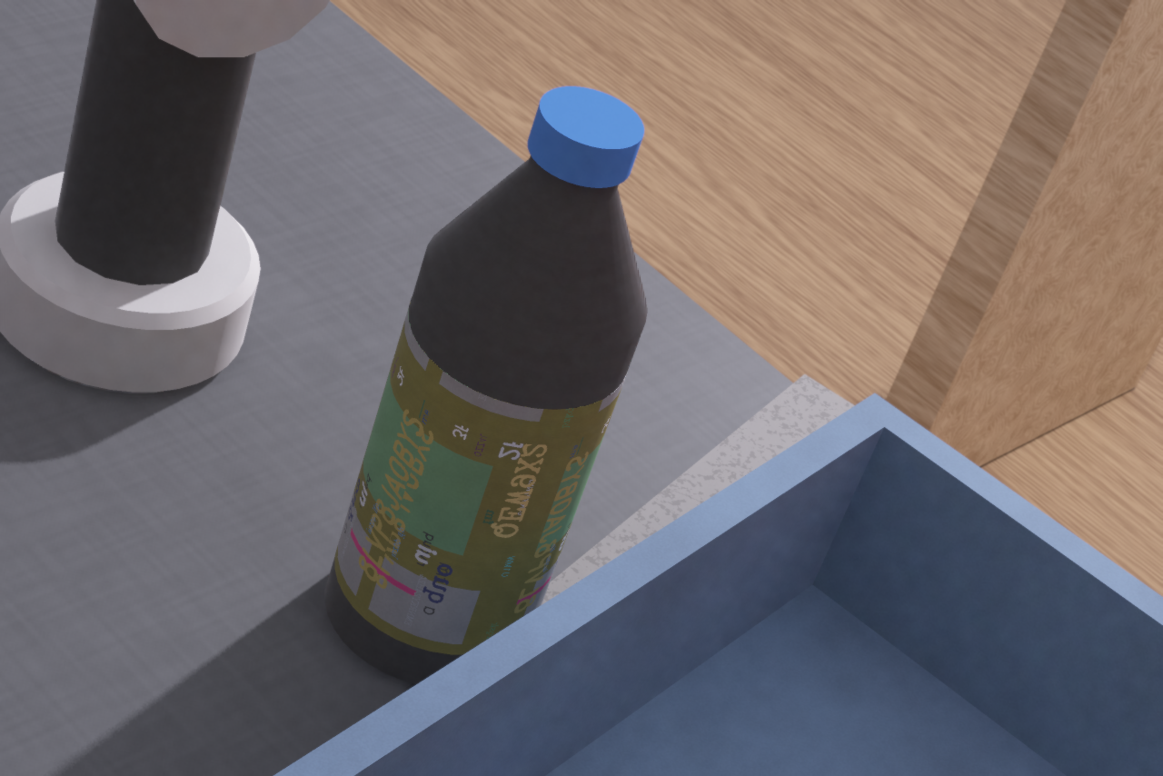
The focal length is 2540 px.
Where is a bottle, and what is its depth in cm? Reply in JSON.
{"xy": [495, 399], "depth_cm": 71.5}
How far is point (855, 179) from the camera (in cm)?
258.9
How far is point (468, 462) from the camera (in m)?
0.73
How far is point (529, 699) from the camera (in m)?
0.71
